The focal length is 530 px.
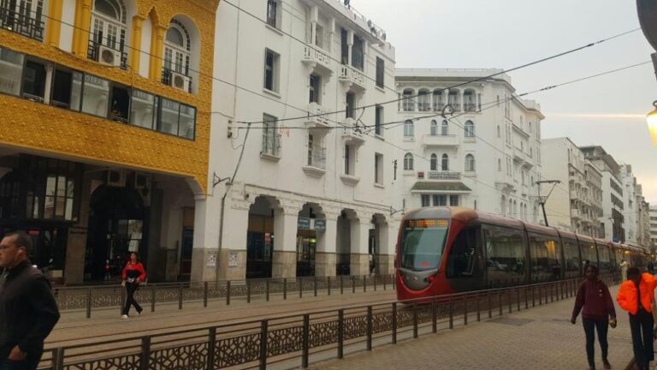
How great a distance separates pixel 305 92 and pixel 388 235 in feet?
42.4

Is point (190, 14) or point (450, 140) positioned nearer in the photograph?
point (190, 14)

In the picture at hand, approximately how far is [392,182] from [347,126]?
799 cm

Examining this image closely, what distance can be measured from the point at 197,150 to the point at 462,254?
40.3ft

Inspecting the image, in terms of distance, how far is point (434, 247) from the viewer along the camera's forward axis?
17.0 m

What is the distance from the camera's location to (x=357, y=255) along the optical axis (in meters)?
34.2

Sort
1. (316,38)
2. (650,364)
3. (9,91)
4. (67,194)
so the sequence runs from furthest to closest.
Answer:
(316,38) → (67,194) → (9,91) → (650,364)

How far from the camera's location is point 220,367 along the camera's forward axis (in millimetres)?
7266

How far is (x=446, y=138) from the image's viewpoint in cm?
5494

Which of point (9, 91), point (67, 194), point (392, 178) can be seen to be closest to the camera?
point (9, 91)

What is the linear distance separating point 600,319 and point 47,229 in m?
20.1

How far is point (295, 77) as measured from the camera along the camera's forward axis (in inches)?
1147

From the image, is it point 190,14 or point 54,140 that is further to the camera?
point 190,14

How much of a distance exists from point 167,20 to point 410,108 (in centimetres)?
3774

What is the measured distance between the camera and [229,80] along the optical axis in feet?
82.2

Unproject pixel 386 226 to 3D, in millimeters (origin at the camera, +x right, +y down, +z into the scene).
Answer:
(4049, 2910, 37438)

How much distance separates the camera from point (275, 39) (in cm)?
2781

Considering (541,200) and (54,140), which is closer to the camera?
(54,140)

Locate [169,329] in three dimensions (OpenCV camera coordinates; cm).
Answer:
(-382, 347, 1285)

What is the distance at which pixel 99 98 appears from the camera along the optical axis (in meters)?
19.4

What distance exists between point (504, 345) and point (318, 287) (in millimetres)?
15904

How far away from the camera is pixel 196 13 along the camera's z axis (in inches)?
923

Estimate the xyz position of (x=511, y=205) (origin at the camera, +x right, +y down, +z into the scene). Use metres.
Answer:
(20.01, 2.29, 58.22)
